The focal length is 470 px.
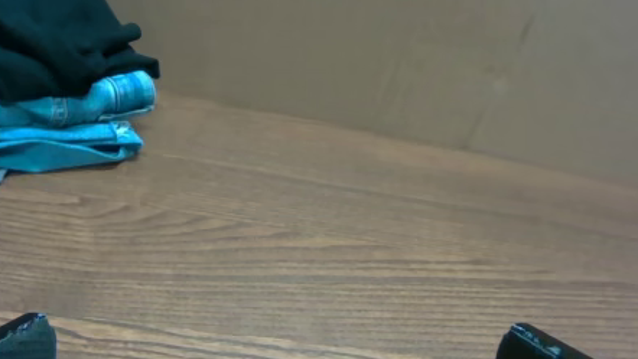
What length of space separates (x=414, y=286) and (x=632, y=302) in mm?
236

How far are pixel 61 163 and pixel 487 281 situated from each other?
1.261 feet

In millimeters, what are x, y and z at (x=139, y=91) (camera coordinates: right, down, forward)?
(-162, -79, 409)

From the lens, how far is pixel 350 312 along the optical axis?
1.137 feet

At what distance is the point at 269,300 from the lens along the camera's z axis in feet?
1.09

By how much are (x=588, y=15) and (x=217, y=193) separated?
1.689 feet

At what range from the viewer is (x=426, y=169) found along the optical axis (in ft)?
1.95

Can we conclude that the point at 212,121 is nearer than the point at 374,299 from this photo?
No

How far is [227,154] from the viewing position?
1.596 feet

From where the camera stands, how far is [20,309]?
0.867ft

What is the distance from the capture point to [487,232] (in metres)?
0.50

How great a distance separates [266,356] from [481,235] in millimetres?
291

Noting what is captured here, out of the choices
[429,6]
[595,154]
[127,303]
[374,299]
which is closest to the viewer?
[127,303]

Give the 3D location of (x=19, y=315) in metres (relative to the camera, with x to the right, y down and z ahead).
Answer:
(-0.177, 0.080, 0.261)

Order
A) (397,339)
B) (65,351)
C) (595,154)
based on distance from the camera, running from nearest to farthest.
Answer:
(65,351) < (397,339) < (595,154)

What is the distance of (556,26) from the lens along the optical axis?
61.0 cm

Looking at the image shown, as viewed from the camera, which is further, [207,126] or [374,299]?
[207,126]

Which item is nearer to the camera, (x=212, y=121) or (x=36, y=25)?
(x=36, y=25)

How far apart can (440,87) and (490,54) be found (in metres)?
0.07

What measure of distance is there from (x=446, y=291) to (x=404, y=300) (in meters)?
0.05

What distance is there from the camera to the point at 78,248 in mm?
318

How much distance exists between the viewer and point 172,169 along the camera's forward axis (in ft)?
1.42

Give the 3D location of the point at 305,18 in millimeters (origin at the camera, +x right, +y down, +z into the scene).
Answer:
(-17, -192, 554)
